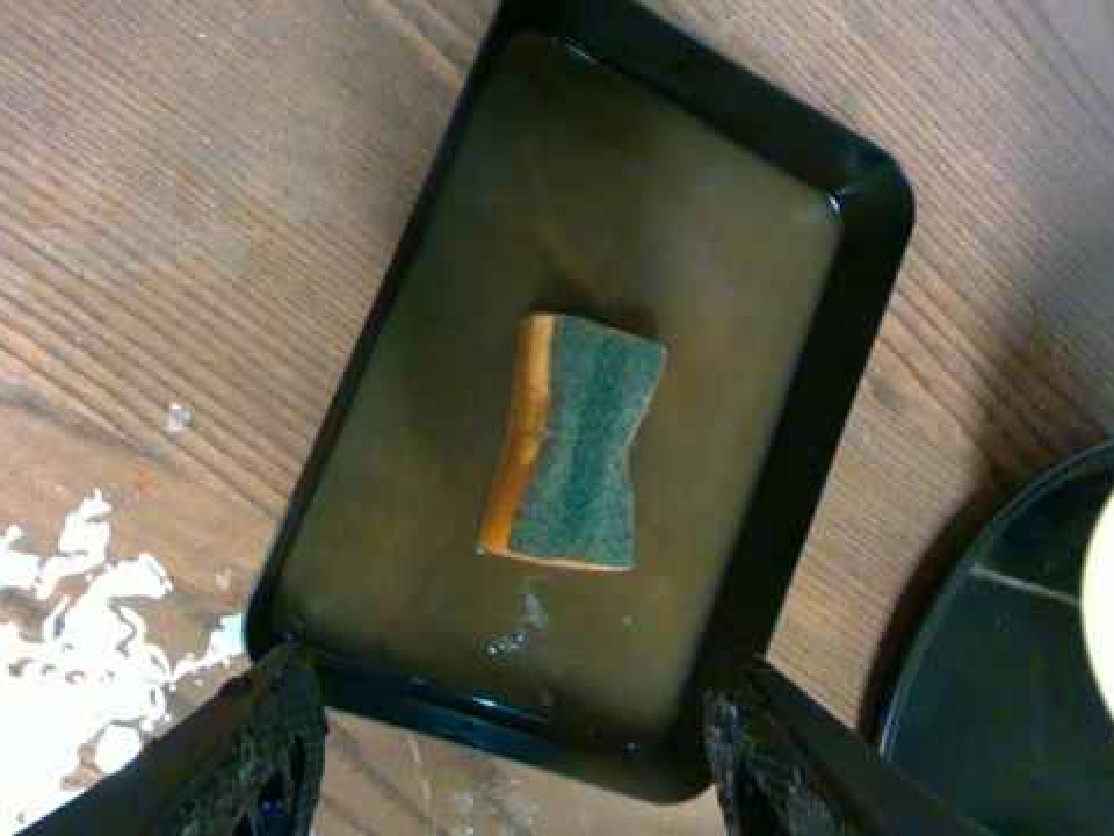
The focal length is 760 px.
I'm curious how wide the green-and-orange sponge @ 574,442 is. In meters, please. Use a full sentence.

A gripper closing on the green-and-orange sponge @ 574,442 needs an opening of about 0.047m.

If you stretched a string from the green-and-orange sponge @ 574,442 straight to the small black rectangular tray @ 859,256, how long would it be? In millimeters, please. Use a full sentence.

The estimated distance from the small black rectangular tray @ 859,256 to the green-and-orange sponge @ 574,442 is 155mm.

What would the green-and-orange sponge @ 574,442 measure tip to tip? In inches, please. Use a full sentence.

In real life, the green-and-orange sponge @ 574,442 is about 3.6in long.

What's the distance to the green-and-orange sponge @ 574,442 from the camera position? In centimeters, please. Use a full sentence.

Seen from the camera, the green-and-orange sponge @ 574,442 lies at a depth of 27.7cm.

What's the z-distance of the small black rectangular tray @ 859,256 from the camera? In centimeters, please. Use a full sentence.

The small black rectangular tray @ 859,256 is at a depth of 32.1cm.

